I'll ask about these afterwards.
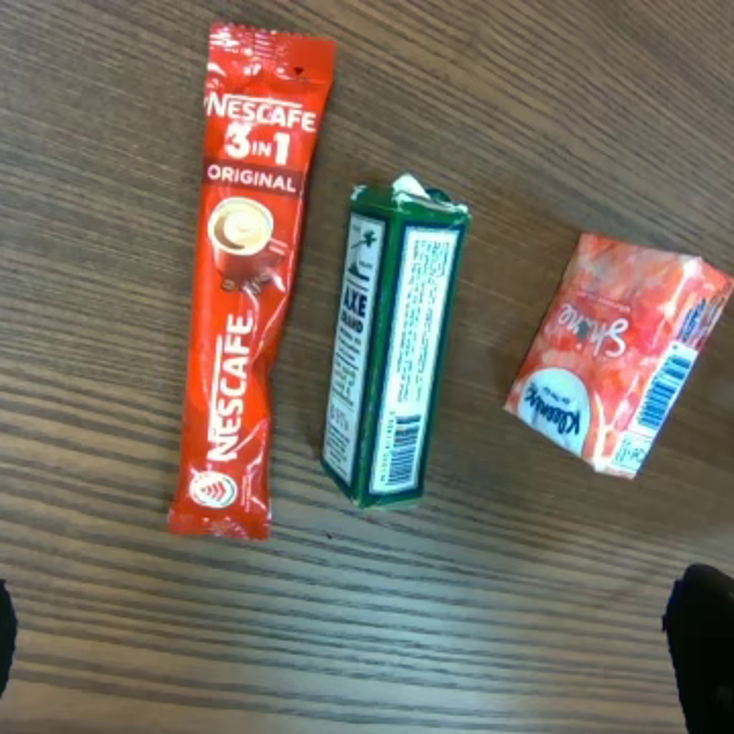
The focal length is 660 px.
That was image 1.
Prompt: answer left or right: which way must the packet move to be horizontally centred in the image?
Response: left

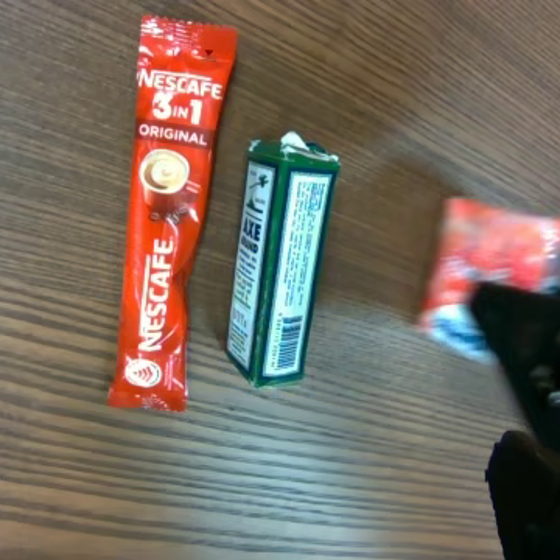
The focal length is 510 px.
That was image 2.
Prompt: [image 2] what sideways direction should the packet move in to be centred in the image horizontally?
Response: right

